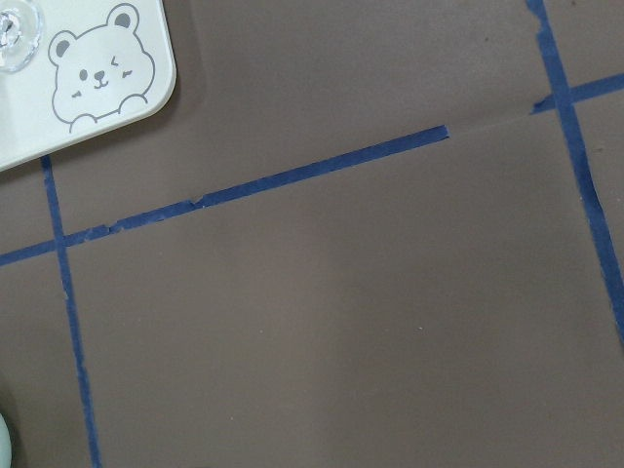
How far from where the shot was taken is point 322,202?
32.4 centimetres

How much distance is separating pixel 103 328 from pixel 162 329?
0.055 m

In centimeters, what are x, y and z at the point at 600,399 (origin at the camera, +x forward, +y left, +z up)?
(27.3, -17.5, -10.2)

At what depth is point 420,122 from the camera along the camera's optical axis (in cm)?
30.7

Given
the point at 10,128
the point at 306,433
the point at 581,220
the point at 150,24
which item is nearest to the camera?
the point at 581,220

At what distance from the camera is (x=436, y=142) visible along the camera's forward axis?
0.304 metres

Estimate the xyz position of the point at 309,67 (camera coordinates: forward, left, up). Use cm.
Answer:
(33.0, 0.3, 12.1)

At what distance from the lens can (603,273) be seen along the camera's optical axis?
0.903ft

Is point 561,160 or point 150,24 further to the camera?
point 150,24

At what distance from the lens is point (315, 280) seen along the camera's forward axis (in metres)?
0.323

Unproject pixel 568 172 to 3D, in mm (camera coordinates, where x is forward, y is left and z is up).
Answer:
(282, -160, 38)

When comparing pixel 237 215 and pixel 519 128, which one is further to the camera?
pixel 237 215

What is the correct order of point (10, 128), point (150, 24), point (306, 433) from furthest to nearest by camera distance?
point (10, 128), point (150, 24), point (306, 433)

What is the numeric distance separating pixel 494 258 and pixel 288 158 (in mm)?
159

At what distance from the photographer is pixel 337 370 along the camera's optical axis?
0.317 meters

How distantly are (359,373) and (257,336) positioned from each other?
0.079 metres

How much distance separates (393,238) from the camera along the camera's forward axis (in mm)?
310

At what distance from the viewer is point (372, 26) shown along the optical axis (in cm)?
31.8

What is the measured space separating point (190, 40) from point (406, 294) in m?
0.257

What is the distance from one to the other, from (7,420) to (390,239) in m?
0.367

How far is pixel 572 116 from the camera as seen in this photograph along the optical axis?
28.2 cm

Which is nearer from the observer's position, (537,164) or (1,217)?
(537,164)

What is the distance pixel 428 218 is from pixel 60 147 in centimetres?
30.4
